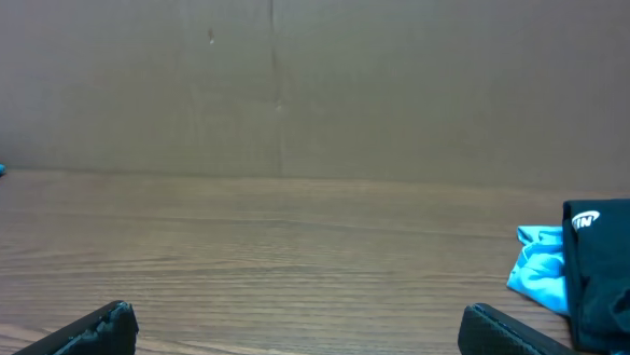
Q: Quick one: lateral offset from the jaws to the white logo, in m? Number only. Positive means left.
A: -0.290
Q: please estimate depth for the white logo
I need it in m. Number only.
A: 0.351
